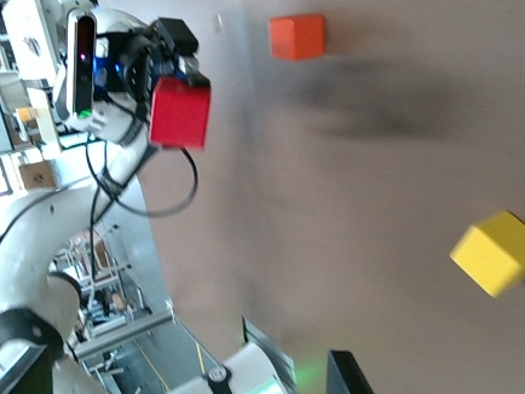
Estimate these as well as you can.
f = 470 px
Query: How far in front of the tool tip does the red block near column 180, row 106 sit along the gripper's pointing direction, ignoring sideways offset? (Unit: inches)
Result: 13 in
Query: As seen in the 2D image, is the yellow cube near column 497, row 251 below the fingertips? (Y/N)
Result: N
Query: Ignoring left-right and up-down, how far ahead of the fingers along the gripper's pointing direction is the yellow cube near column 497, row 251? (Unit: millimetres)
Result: 232 mm
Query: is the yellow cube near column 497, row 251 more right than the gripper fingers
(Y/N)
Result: Y
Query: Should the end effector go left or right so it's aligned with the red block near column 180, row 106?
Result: left
